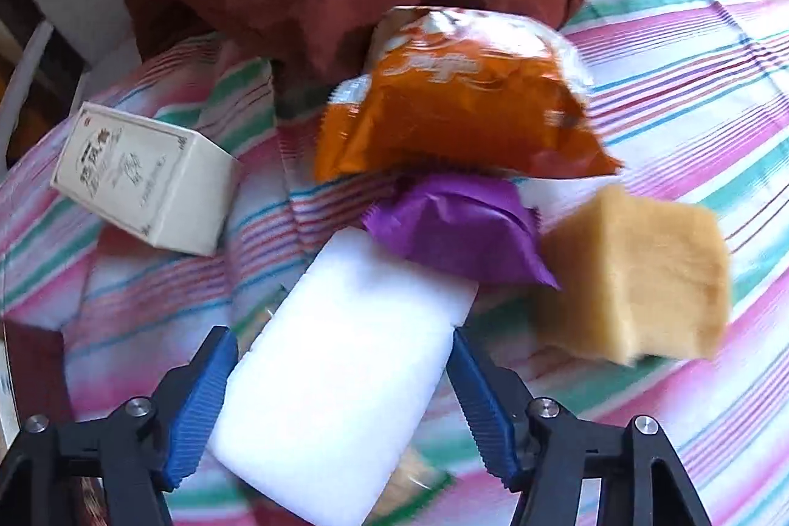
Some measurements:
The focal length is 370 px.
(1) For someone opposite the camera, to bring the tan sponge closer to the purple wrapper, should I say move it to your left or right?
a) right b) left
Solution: a
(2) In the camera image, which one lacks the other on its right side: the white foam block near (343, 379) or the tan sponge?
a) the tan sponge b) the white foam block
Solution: a
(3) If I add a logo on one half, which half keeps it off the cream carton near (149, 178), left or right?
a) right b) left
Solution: a
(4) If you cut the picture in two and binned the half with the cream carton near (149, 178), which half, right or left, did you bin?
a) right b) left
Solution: b
